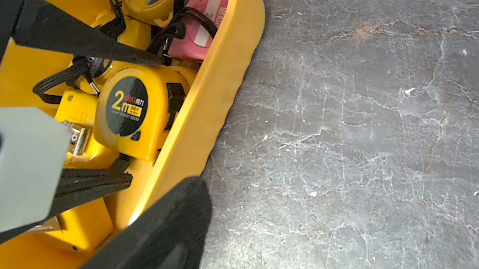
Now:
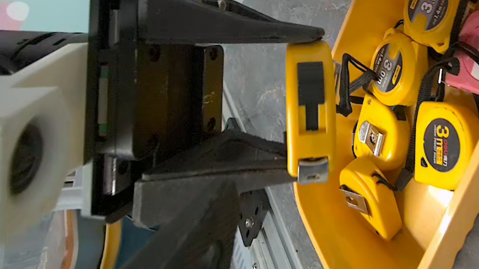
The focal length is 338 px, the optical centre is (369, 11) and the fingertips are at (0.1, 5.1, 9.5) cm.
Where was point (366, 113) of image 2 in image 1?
[65, 112]
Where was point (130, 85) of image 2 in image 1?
out of view
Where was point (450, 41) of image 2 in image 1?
[174, 13]
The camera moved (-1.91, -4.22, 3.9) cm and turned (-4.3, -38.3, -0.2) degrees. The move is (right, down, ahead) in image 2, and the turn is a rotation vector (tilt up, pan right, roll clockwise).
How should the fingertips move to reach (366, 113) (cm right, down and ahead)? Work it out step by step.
In image 1: (65, 112)
Lens distortion: small
With the camera's turn undone = (65, 112) rotated by (4.3, 38.3, 0.2) degrees = (349, 62)
Shift in y = 62 − 113 = -51 px
Pixels from centre = 62 − 11 = 51 px
Depth = (focal length × move down − pixels from centre × move ahead) ÷ shift = (338 × (-4.22) − 51 × 3.9) ÷ (-51) = (-1426.36 − 198.9) ÷ (-51) = -1625.26 ÷ (-51) = 31.9 cm
Right of the camera ≈ -0.3 cm
Down from the camera ≈ 9.1 cm
From the fingertips = (right, down, depth) − fingertips = (-0.3, 9.1, 31.9) − (0.1, 5.1, 9.5) = (-0.4, 4.0, 22.4) cm
Would closing now pinch that exact spot? no
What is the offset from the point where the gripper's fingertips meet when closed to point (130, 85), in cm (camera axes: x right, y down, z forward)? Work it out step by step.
In image 1: out of view, so can't triangulate
Estimated depth ≈ 15.0 cm
Right of the camera ≈ -10.7 cm
Down from the camera ≈ 3.1 cm
From the fingertips = (right, down, depth) − fingertips = (-10.7, 3.1, 15.0) − (0.1, 5.1, 9.5) = (-10.8, -2.0, 5.5) cm
Would closing now pinch that exact spot? no
